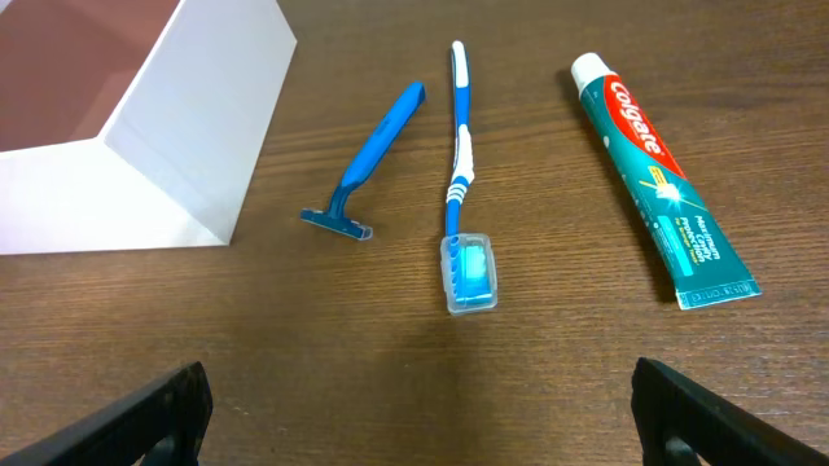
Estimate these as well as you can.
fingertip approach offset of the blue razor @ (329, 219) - 14.0cm.
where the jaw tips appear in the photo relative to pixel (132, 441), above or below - Above.
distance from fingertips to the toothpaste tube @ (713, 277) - 14.3cm.
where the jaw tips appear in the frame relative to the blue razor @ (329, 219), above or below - Below.
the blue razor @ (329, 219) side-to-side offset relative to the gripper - Left 4.5cm.
